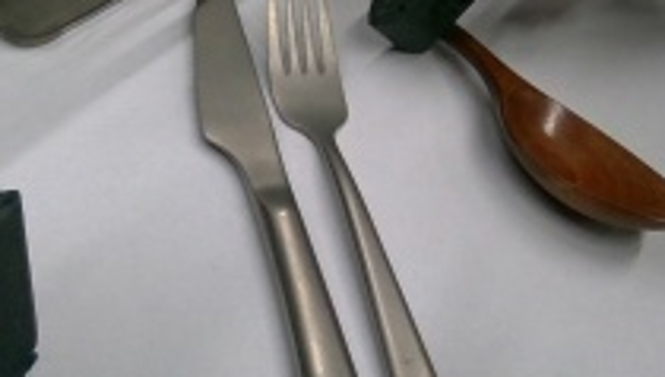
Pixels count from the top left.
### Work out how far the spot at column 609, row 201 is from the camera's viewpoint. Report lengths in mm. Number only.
195

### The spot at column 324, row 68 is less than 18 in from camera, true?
Yes.

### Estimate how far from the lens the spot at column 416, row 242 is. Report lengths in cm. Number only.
19.0

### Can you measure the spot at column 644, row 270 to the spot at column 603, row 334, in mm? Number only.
29

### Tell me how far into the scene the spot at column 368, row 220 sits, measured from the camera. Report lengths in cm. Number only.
18.9

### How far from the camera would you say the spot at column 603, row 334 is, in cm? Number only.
18.1

